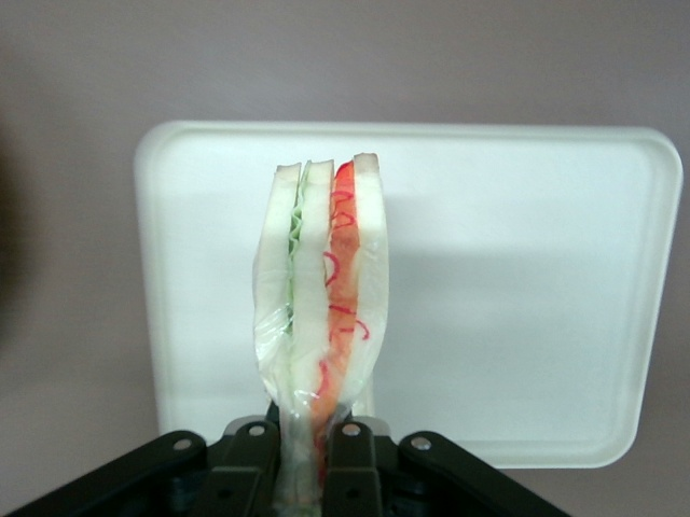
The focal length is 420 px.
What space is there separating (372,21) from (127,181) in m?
0.204

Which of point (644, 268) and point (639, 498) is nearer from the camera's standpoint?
point (644, 268)

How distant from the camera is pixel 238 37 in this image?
280 millimetres

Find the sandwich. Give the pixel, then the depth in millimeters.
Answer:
[321, 291], 137 millimeters

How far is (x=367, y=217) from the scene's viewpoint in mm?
147

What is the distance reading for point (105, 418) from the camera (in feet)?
1.097

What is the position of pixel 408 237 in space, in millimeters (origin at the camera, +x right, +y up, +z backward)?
(44, 20, -309)

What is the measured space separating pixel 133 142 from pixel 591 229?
1.110 feet

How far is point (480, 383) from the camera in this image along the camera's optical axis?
1.096 ft

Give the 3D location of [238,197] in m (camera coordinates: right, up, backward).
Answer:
(-0.079, 0.048, -0.301)

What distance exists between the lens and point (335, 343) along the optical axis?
13.1 centimetres

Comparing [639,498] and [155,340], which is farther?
[639,498]

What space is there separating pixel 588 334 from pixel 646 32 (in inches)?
8.58

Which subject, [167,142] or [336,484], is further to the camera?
[167,142]

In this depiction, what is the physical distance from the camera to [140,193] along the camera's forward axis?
0.299m

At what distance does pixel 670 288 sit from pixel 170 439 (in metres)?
0.364

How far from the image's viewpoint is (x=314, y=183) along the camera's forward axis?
16.0 centimetres

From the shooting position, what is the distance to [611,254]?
31.5cm
